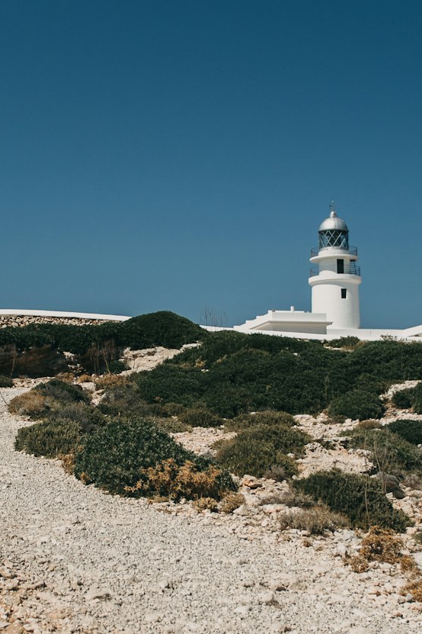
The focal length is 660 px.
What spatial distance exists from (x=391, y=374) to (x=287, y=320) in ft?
51.2

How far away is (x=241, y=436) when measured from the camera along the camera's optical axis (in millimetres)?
14348

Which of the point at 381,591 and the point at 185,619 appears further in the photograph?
the point at 381,591

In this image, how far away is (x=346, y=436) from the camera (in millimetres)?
15774

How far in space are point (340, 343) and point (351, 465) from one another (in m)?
22.5

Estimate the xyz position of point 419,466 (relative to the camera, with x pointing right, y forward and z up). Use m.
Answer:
(4.08, 12.91, -2.97)

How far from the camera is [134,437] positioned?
484 inches

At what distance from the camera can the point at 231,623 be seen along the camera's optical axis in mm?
6127

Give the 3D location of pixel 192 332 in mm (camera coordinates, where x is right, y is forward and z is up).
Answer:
(-940, 32491, -843)

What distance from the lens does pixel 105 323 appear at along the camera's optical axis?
33.0m

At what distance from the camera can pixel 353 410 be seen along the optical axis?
738 inches

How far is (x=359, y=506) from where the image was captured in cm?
1000

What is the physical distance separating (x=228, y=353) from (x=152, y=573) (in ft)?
69.2

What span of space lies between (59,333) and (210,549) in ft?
75.4

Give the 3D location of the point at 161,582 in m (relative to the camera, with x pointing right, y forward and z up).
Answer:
(-0.55, 6.99, -2.91)

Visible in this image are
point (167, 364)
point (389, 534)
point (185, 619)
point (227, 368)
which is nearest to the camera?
point (185, 619)

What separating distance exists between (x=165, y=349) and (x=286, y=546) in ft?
75.7

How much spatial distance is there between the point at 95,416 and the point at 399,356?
14126 millimetres

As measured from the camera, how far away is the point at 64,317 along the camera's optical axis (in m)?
34.6

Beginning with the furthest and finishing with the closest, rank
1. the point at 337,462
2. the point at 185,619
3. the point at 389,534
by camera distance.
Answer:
the point at 337,462 > the point at 389,534 > the point at 185,619

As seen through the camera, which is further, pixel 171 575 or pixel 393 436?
pixel 393 436

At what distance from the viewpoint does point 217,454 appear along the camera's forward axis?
43.7 feet

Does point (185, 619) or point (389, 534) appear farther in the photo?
point (389, 534)
